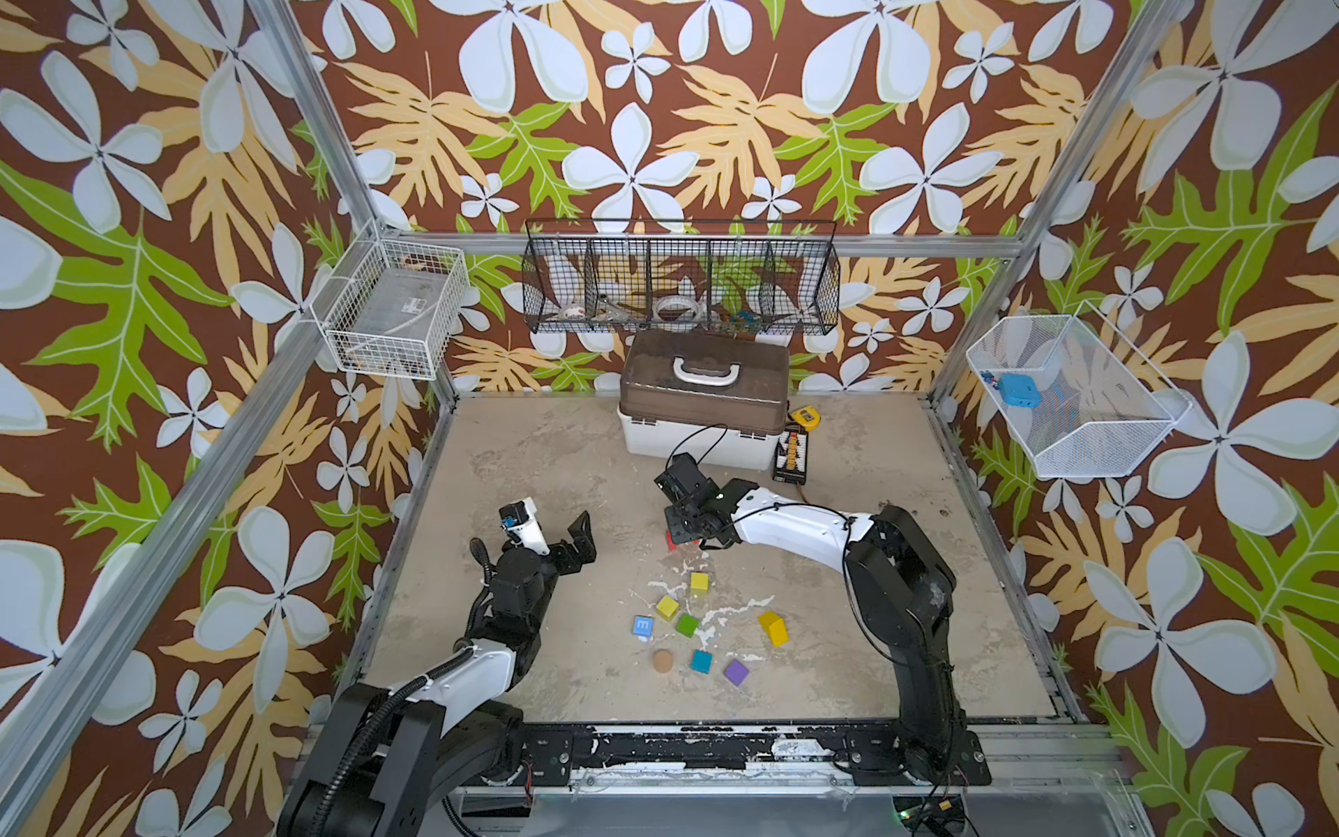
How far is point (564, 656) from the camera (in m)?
0.857
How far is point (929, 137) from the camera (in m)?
0.820
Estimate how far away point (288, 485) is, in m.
0.739
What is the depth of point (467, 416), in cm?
120.0
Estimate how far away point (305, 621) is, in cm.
76.8
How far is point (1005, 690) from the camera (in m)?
0.821
